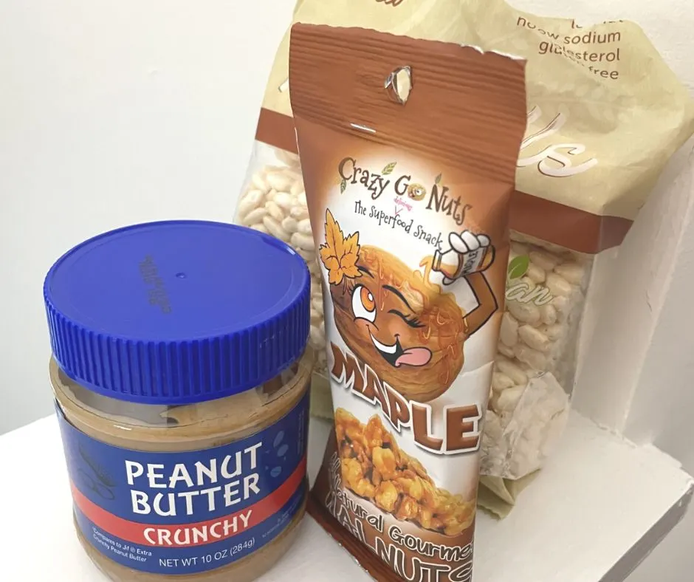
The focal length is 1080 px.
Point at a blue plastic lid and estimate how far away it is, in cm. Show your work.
Location: (179, 312)
Endpoints: (48, 318), (309, 303)
Apparent size = sqrt((309 - 48)**2 + (318 - 303)**2) = 261 px
Actual size ~ 7.2 cm
Depth = focal length * actual size / apparent size = 1080 * 7.2 / 261 = 29.8 cm
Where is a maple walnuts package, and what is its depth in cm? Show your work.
Location: (404, 281)
Endpoints: (404, 38), (409, 578)
Apparent size = sqrt((409 - 404)**2 + (578 - 38)**2) = 540 px
Actual size ~ 14.9 cm
Depth = focal length * actual size / apparent size = 1080 * 14.9 / 540 = 29.8 cm
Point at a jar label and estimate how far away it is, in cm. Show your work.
Location: (188, 497)
Endpoints: (75, 510), (306, 481)
Apparent size = sqrt((306 - 75)**2 + (510 - 481)**2) = 233 px
Actual size ~ 6.6 cm
Depth = focal length * actual size / apparent size = 1080 * 6.6 / 233 = 30.6 cm
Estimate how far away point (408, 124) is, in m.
0.28
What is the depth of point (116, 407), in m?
0.29
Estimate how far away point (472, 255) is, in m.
0.28
